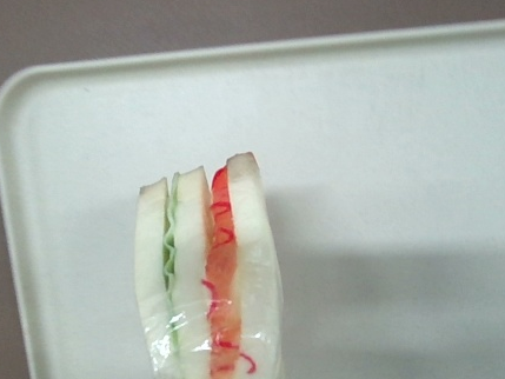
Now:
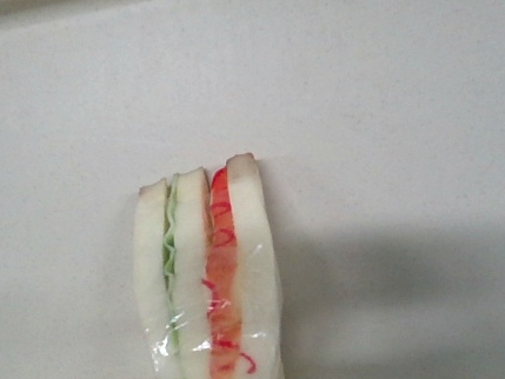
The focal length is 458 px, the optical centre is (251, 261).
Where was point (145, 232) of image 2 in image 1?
moved
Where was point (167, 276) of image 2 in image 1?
moved
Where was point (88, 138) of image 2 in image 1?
[209, 166]
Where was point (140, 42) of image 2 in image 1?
[259, 99]
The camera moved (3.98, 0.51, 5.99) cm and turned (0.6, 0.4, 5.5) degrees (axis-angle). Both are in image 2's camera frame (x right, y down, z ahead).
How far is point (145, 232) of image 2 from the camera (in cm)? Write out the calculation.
In image 1: it moved, so can't triangulate
Depth by eye ≈ 16.1 cm
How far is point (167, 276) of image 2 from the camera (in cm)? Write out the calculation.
In image 1: it moved, so can't triangulate
Depth by eye ≈ 15.0 cm
